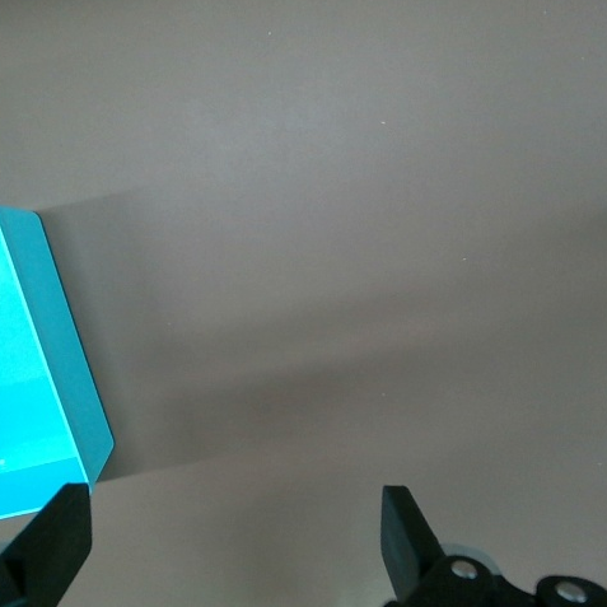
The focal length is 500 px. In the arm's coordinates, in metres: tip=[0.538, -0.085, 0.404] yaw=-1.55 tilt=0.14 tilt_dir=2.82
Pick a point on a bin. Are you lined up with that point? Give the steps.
Bin: pixel (68, 377)
Spot straight below the gripper: (277, 283)
Offset right in the image ≈ -0.224 m
Offset up in the image ≈ -0.086 m
Image right, in the arm's axes = (cos(yaw), sin(yaw)) = (cos(-1.55), sin(-1.55)) = (0.021, -1.000)
Image up, in the arm's axes = (-sin(yaw), cos(yaw)) = (1.000, 0.021)
Move = offset right × image right + offset up × image up = -0.224 × (0.021, -1.000) + (-0.086) × (1.000, 0.021) = (-0.091, 0.222) m
Target = tip + move = (0.538, -0.085) + (-0.091, 0.222) = (0.447, 0.137) m
Distance to move = √((-0.091)² + 0.222²) = 0.240 m
Lined up (within 0.02 m)? 0.240 ≥ 0.02, so no
